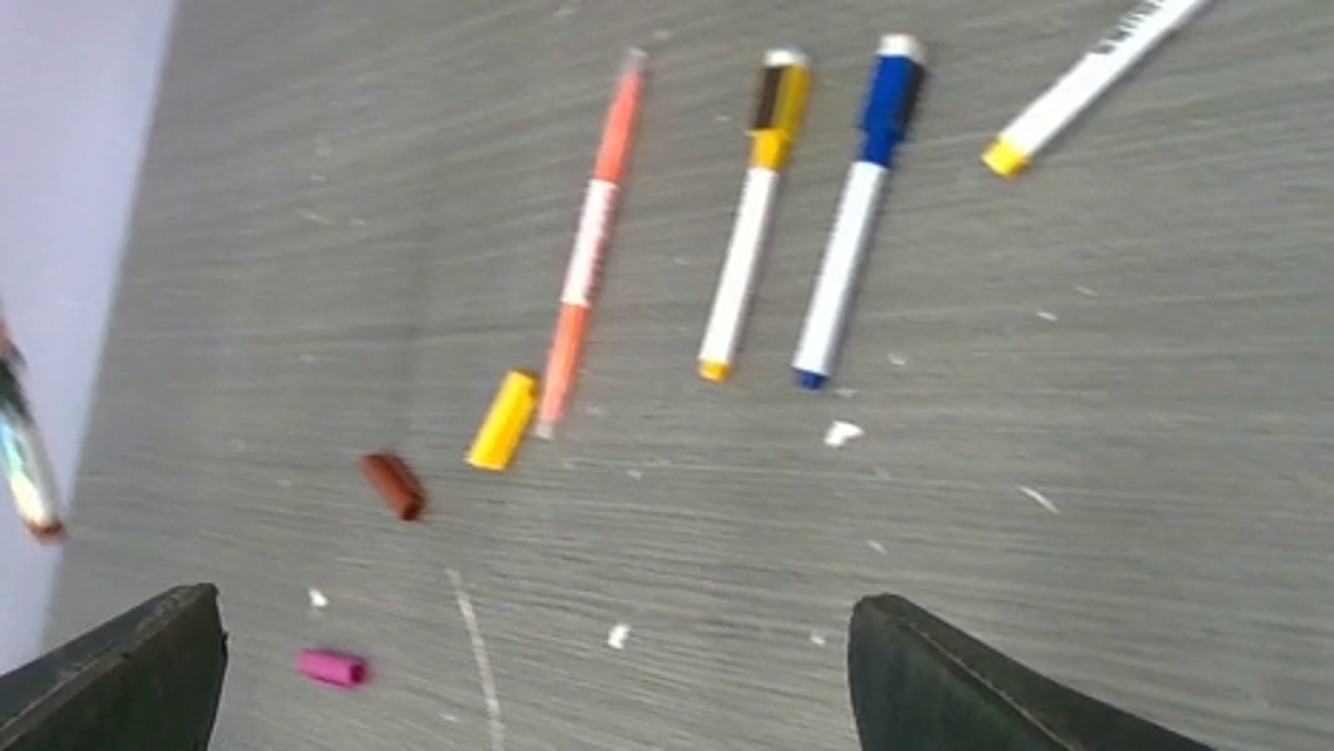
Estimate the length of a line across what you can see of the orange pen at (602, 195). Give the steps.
True size ≈ 15.5 cm
Opposite edges: (542, 437), (639, 48)
Size in pixels = √((639 − 542)² + (437 − 48)²) = 401 px
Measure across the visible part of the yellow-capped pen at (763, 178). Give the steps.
True size ≈ 11.0 cm
Opposite edges: (719, 378), (792, 53)
Size in pixels = √((792 − 719)² + (378 − 53)²) = 333 px
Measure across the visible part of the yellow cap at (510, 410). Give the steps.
True size ≈ 4.2 cm
Opposite edges: (484, 468), (528, 372)
Size in pixels = √((528 − 484)² + (468 − 372)²) = 106 px
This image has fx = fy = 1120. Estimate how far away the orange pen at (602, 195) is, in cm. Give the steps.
Depth = focal length × true size ÷ size in pixels = 1120 × 15.5 ÷ 401 = 43.3 cm
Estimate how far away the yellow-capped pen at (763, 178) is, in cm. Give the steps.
Depth = focal length × true size ÷ size in pixels = 1120 × 11.0 ÷ 333 = 37.0 cm
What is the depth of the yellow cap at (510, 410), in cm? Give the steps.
Depth = focal length × true size ÷ size in pixels = 1120 × 4.2 ÷ 106 = 44.4 cm
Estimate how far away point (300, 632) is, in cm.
53.4
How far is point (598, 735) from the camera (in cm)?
39.0
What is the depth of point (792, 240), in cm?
36.8
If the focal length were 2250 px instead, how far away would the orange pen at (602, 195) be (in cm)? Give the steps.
Depth = focal length × true size ÷ size in pixels = 2250 × 15.5 ÷ 401 = 87.0 cm
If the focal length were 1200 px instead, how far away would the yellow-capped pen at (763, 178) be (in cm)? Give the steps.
Depth = focal length × true size ÷ size in pixels = 1200 × 11.0 ÷ 333 = 39.6 cm
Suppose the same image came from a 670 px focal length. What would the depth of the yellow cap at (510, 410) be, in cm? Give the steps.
Depth = focal length × true size ÷ size in pixels = 670 × 4.2 ÷ 106 = 26.5 cm
